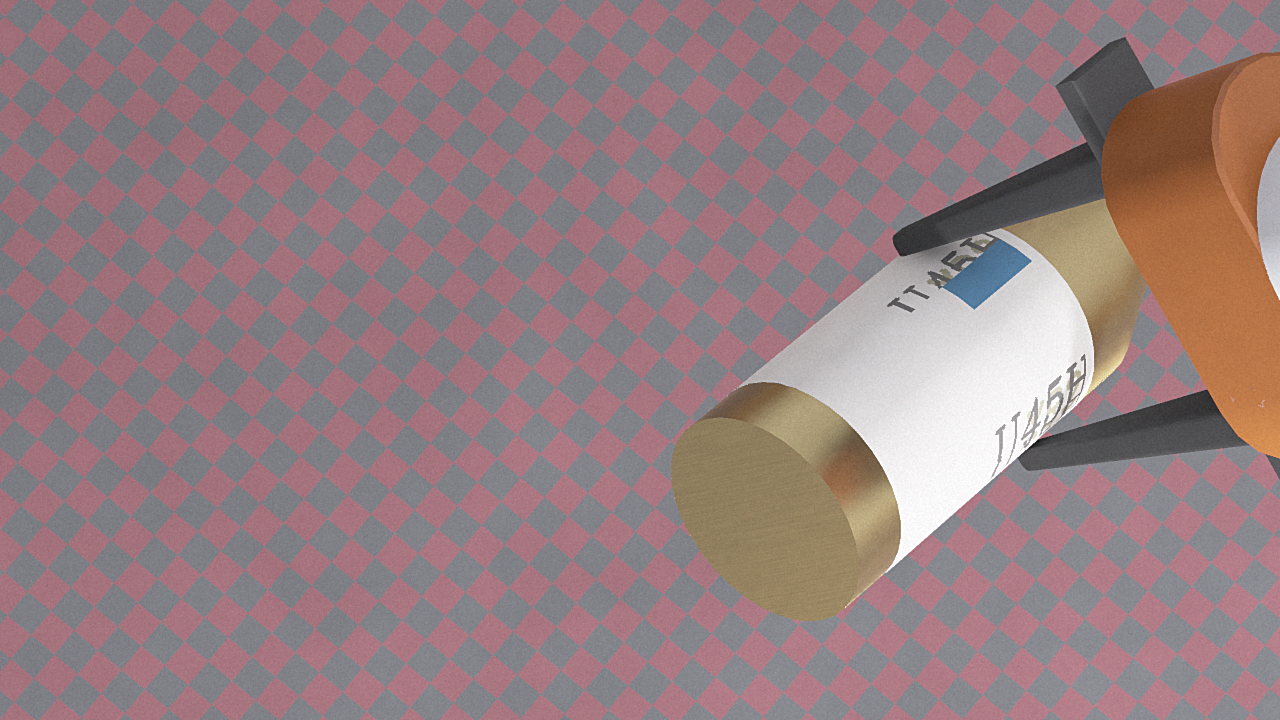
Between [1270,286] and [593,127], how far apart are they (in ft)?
1.522

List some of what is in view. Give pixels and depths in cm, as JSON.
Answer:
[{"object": "bottle", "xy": [903, 407], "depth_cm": 103.6}]

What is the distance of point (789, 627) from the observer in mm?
1393

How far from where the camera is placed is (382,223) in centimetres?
141.4

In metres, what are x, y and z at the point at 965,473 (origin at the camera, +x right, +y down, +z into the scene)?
(0.071, 0.025, 1.049)

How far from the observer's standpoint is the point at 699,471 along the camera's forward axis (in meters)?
1.045

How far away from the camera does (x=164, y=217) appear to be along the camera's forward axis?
141.6 cm

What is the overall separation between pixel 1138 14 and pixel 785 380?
41.2 centimetres

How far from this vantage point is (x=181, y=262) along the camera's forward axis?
1.414 meters

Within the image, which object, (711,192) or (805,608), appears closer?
(805,608)

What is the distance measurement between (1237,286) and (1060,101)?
435 mm

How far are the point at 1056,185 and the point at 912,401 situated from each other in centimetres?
5.6

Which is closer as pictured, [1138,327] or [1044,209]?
[1044,209]

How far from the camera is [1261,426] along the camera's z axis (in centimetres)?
100.2

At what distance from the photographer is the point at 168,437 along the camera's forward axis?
1.406m

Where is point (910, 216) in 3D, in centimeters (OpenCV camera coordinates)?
(7.9, -4.2, 141.1)

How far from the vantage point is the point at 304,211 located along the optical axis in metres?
1.415

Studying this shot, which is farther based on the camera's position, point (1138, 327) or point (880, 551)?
point (1138, 327)
